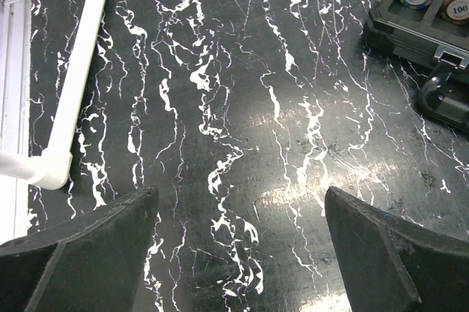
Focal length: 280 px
TCP to the white pipe at (45, 169) along tool axis (m): 0.117
the white pipe at (45, 169) lateral offset from jaws (m; use signs: + is right): -0.231
